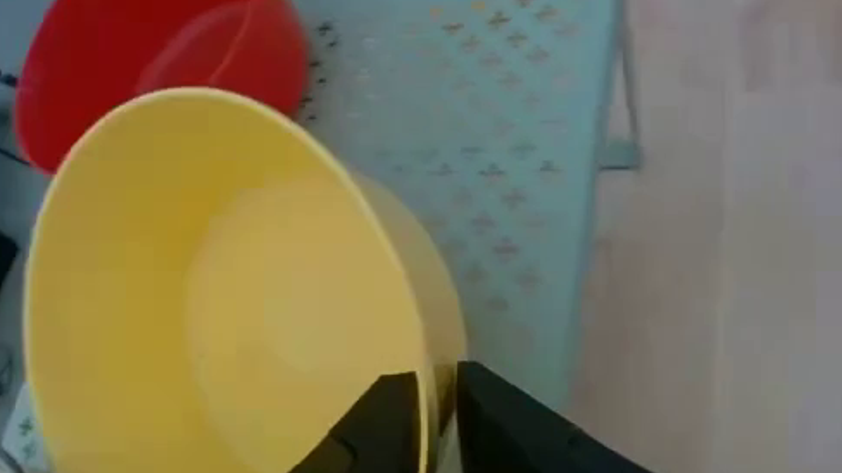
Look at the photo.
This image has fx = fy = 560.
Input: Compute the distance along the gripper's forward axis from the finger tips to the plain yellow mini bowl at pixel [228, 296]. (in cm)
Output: 4.9 cm
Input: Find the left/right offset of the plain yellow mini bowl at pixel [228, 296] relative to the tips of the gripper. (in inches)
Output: left 2.1 in
